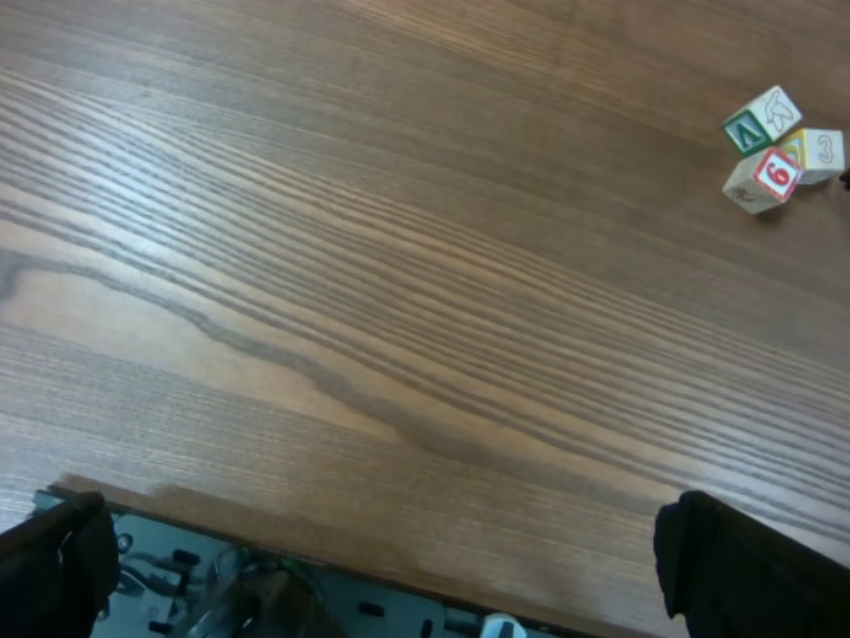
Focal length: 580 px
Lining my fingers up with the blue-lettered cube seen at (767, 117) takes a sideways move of 25 centimeters right.
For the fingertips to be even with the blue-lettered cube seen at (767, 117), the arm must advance 34 centimeters.
